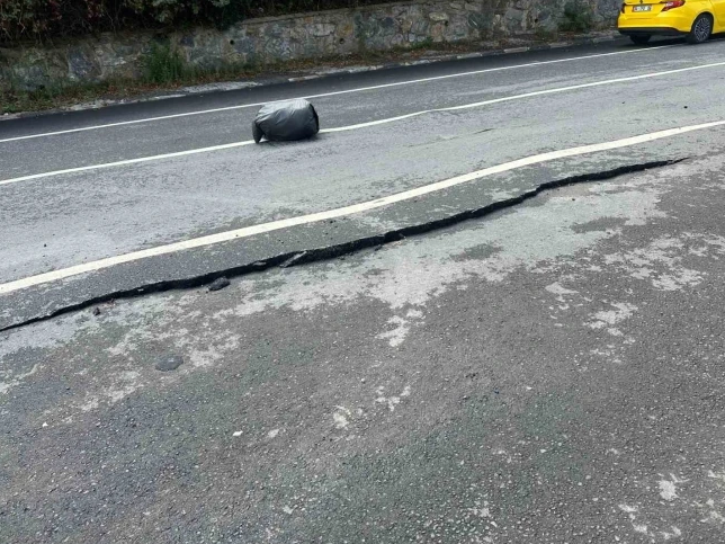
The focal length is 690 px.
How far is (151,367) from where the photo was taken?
364cm

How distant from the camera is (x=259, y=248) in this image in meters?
4.98

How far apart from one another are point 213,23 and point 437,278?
11691 millimetres

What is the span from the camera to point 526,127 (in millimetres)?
8042

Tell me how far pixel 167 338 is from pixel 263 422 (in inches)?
40.5

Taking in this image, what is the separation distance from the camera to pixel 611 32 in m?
17.6

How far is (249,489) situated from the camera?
278cm

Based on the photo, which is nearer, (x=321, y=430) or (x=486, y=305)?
(x=321, y=430)

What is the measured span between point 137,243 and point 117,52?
32.2 ft

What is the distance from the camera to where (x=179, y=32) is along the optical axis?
46.0 feet

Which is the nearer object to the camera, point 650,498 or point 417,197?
point 650,498

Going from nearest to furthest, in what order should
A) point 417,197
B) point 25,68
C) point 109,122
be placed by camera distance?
point 417,197 < point 109,122 < point 25,68

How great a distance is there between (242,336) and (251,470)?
1.14m

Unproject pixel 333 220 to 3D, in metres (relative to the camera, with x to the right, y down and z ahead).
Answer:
(-0.22, -0.40, 5.44)

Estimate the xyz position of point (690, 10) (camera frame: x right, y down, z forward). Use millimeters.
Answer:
(6888, -5481, 14632)

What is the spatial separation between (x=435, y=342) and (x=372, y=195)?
2494 mm

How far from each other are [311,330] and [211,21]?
39.8 feet

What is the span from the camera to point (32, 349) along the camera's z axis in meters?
3.88

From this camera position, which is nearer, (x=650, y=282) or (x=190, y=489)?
(x=190, y=489)

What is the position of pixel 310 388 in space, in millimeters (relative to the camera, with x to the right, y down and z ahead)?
(-258, 572, 3416)

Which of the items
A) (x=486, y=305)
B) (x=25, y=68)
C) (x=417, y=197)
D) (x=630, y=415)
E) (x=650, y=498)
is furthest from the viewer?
(x=25, y=68)

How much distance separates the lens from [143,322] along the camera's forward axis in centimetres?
410

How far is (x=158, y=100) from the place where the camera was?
40.4 ft
